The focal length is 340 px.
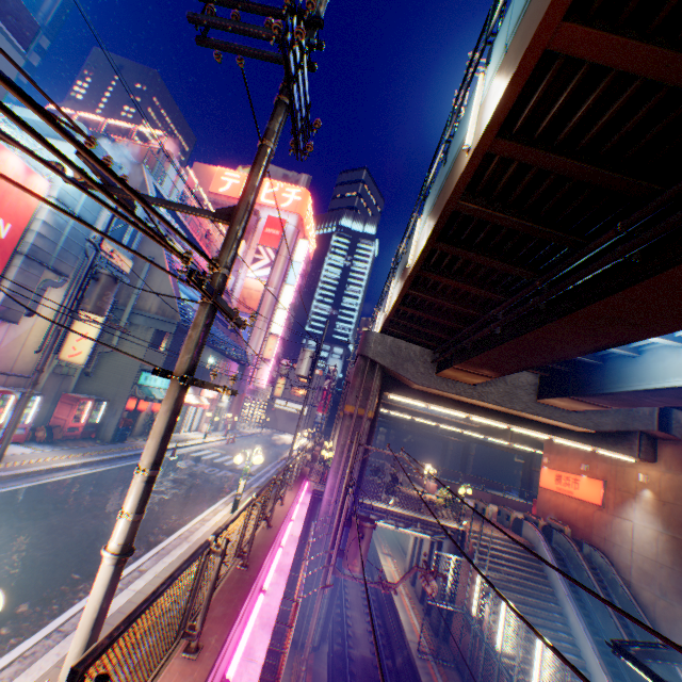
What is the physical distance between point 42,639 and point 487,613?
56.7 ft

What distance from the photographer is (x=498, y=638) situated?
1427 cm

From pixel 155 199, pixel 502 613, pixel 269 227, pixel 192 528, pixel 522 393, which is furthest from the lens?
pixel 269 227

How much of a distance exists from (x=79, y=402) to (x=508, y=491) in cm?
6251

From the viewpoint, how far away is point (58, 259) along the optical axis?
14.0 m

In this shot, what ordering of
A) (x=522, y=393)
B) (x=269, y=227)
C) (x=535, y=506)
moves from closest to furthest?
(x=522, y=393) → (x=535, y=506) → (x=269, y=227)

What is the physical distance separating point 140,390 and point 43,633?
1527cm

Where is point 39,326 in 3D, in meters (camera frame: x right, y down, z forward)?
(-12.78, -0.61, 14.48)

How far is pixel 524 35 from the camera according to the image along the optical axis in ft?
15.4

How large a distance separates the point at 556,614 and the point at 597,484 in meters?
9.11

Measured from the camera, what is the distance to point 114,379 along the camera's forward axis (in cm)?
1911

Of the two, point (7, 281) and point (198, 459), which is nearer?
point (7, 281)

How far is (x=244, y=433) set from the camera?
133 ft

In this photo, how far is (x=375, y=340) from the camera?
18.5 meters

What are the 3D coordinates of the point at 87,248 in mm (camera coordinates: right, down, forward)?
(-11440, -4167, 15414)

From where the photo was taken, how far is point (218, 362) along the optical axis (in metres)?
31.8

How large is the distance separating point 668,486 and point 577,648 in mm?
9283

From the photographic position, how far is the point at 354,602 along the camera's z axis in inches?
920

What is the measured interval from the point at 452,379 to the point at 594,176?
43.7 feet

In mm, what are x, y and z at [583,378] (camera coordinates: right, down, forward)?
(10553, 1647, 14844)

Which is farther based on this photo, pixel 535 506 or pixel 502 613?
pixel 535 506

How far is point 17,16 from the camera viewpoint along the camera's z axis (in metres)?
9.38

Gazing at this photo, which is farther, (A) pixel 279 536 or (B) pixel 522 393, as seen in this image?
(B) pixel 522 393
